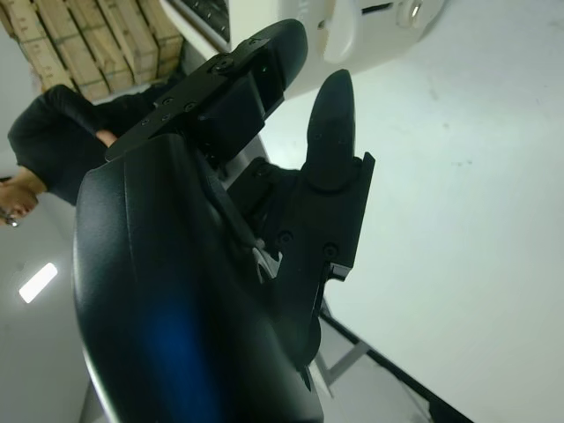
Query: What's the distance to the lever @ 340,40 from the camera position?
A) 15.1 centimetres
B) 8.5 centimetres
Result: A
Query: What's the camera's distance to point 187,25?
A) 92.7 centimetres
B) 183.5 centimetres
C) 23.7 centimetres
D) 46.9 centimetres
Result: C
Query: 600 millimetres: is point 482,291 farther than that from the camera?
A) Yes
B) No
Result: B
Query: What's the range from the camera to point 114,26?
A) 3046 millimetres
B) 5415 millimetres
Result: A
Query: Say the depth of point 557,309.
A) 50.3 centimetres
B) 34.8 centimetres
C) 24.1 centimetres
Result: C
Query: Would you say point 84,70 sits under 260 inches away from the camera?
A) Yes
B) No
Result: A
